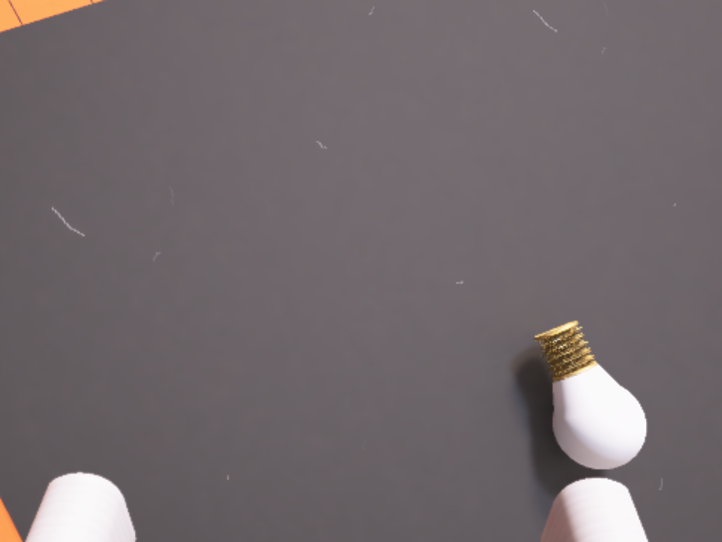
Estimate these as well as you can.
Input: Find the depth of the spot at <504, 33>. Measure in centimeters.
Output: 20.5 centimeters from the camera.
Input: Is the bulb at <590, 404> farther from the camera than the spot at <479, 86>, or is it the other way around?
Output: That's the spot at <479, 86>.
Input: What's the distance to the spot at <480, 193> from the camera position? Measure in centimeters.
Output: Its depth is about 18.7 centimeters.
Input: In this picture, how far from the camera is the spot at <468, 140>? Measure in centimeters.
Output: Close to 19.1 centimeters.
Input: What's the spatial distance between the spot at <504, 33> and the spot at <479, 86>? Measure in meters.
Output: ~0.022 meters
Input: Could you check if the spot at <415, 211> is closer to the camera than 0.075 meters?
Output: No
